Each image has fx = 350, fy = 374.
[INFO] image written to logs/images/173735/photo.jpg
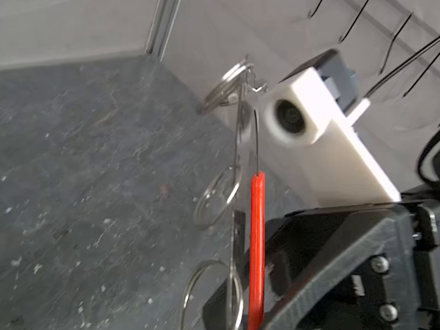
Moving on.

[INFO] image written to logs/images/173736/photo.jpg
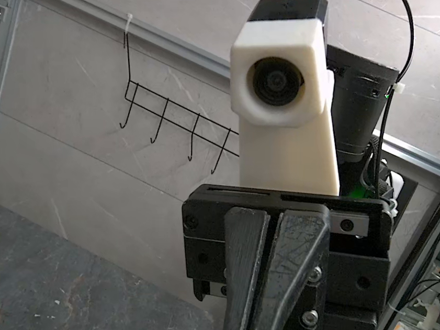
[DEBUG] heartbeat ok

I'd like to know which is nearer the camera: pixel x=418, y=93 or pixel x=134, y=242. Pixel x=418, y=93
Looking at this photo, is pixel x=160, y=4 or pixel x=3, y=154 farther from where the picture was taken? Pixel x=3, y=154
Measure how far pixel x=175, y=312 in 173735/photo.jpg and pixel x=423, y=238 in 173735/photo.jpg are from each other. 0.371 m
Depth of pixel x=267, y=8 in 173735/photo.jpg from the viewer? 0.761 m
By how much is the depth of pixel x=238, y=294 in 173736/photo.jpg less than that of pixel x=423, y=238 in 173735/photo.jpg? 0.041 m
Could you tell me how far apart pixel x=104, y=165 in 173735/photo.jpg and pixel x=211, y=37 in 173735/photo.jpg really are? 0.428 m
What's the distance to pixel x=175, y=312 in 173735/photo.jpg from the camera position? 0.463 m
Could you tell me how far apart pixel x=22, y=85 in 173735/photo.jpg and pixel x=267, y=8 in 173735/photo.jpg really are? 0.494 m
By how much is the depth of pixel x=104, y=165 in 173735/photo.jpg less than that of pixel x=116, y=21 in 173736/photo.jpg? 0.180 m
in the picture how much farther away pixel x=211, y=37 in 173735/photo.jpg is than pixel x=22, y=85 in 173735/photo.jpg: 0.221 m
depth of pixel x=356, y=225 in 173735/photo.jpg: 0.163 m
